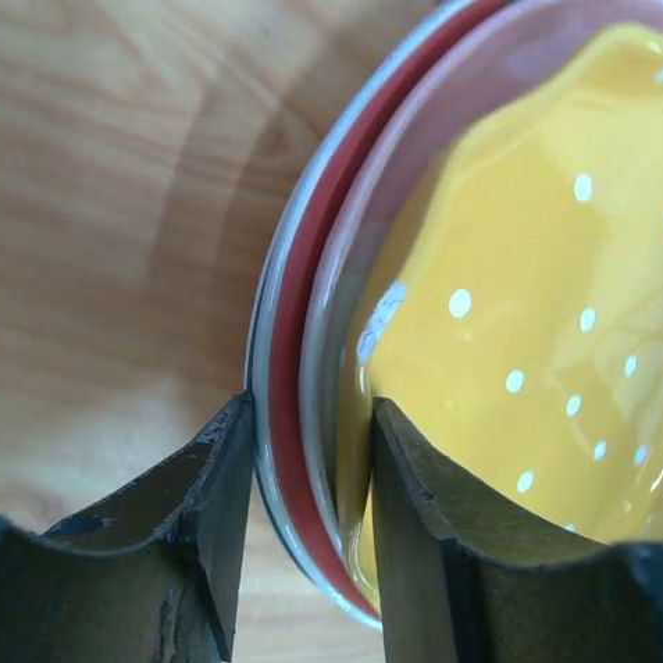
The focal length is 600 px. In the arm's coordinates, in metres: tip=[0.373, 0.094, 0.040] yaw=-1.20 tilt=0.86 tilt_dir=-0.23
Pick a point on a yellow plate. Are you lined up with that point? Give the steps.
Yellow plate: at (573, 323)
Where the gripper would land, going straight down: (311, 409)
Offset right in the picture ~ 0.086 m
Offset up in the picture ~ 0.016 m
Picture right, in the arm's axes = (cos(yaw), sin(yaw)) = (cos(-1.20), sin(-1.20)) = (0.362, -0.932)
Picture up, in the arm's axes = (-sin(yaw), cos(yaw)) = (0.932, 0.362)
Move = offset right * picture right + offset up * picture up = 0.086 * (0.362, -0.932) + 0.016 * (0.932, 0.362) = (0.046, -0.074) m
New position = tip + move = (0.373, 0.094) + (0.046, -0.074) = (0.419, 0.020) m
Length of the move = sqrt(0.046**2 + (-0.074)**2) = 0.087 m
Lined up (within 0.02 m)? 0.087 >= 0.02, so no
